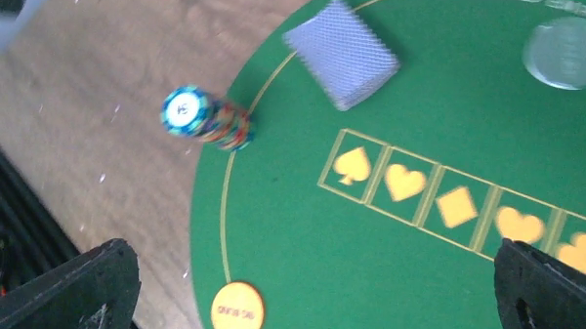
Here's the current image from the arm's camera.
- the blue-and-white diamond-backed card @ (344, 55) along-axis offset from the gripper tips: 255 millimetres
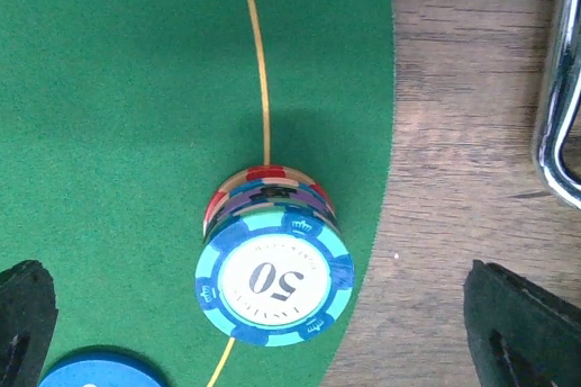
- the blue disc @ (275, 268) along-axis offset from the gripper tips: 12 millimetres
